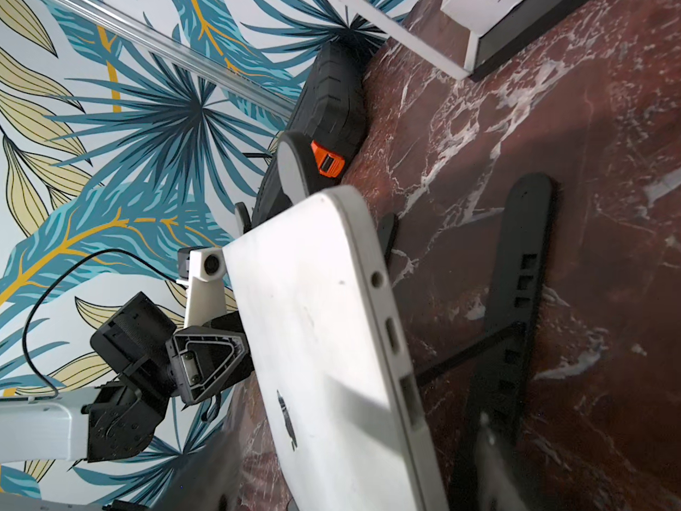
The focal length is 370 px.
does the gripper need to shift right to line up with the laptop
Yes or no?

No.

What distance along the pointing axis separates the jaws from the laptop?

3.1 cm.

Find how much the laptop is above or below the end effector axis, per the wrist camera.

Up 3.4 cm.

